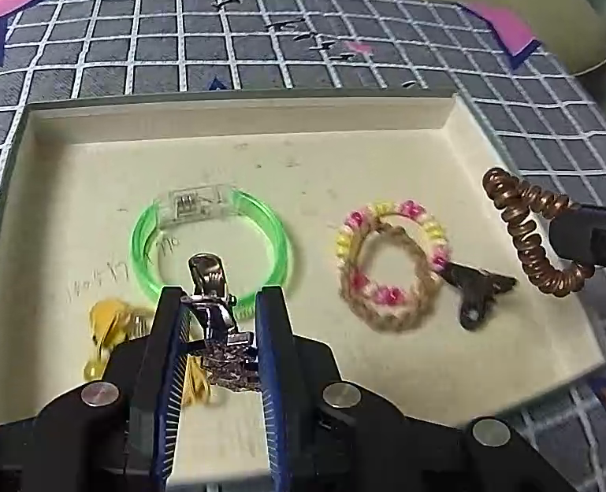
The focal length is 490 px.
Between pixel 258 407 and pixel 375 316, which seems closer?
pixel 258 407

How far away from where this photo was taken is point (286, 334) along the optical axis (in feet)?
0.337

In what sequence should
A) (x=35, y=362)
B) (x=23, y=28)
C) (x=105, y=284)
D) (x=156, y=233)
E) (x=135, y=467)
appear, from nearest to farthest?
(x=135, y=467), (x=35, y=362), (x=105, y=284), (x=156, y=233), (x=23, y=28)

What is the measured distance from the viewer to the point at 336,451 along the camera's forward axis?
7.7 centimetres

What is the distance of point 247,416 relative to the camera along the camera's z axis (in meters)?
0.203

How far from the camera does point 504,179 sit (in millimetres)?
170

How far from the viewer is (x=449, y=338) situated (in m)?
0.245

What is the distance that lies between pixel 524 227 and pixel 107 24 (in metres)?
0.370

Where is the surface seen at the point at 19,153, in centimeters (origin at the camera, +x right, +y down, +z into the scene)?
(-15.4, -4.8, 23.0)

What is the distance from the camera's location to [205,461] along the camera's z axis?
0.188 metres

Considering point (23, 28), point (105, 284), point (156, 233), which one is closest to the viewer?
point (105, 284)

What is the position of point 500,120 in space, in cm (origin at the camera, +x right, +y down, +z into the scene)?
(16.9, -9.9, 37.7)

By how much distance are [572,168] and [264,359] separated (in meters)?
0.363

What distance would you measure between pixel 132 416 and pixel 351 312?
0.571ft

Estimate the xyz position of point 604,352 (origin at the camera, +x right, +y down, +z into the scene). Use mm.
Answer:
(160, 60, 216)

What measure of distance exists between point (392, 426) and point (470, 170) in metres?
0.275

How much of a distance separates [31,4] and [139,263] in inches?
13.42

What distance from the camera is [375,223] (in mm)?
270

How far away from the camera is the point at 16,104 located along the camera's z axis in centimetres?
29.0

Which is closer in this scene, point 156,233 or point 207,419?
point 207,419

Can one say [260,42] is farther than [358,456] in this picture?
Yes

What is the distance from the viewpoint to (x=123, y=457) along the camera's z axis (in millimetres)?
70

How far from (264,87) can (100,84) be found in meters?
0.121
